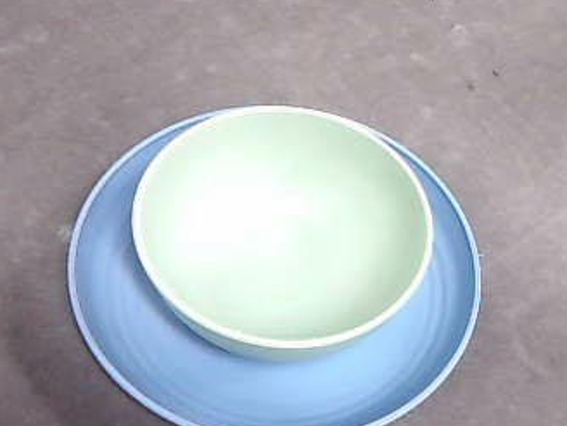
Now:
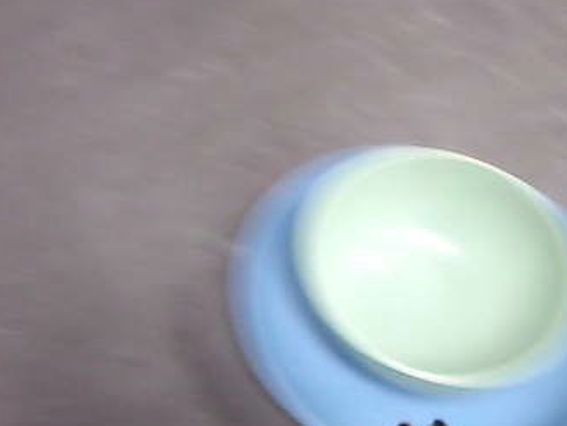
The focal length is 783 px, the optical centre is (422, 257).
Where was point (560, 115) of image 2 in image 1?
[414, 58]
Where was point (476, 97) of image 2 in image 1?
[325, 47]
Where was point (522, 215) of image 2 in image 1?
[370, 163]
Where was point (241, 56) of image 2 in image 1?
[67, 23]
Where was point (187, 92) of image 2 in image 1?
[9, 67]
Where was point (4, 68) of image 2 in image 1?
out of view
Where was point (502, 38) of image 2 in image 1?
out of view
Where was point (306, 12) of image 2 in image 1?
out of view
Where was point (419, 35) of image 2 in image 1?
out of view
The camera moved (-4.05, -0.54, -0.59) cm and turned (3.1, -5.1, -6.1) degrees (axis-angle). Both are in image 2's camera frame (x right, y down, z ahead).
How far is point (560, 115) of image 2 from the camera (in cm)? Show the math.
Same point in image 1: (414, 58)
Lens distortion: small
Corrected for the turn = (414, 58) rotated by (-3.1, 5.1, 6.1) degrees = (502, 106)
Shift in x = 502 - 560 = -58 px
Pixels from centre = 502 - 422 = 80 px
Depth = (focal length * move right - pixels from centre * move ahead) / shift = (783 * (-4.05) - 80 * (-0.59)) / (-58) = (-3171.15 - (-47.2)) / (-58) = -3123.95 / (-58) = 53.9 cm
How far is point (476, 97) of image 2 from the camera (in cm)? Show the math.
Same point in image 1: (325, 47)
Lens distortion: small
Corrected for the turn = (325, 47) rotated by (-3.1, 5.1, 6.1) degrees = (416, 88)
Shift in x = 416 - 476 = -60 px
Pixels from centre = 416 - 422 = -6 px
Depth = (focal length * move right - pixels from centre * move ahead) / shift = (783 * (-4.05) - (-6) * (-0.59)) / (-60) = (-3171.15 - 3.54) / (-60) = -3174.69 / (-60) = 52.9 cm
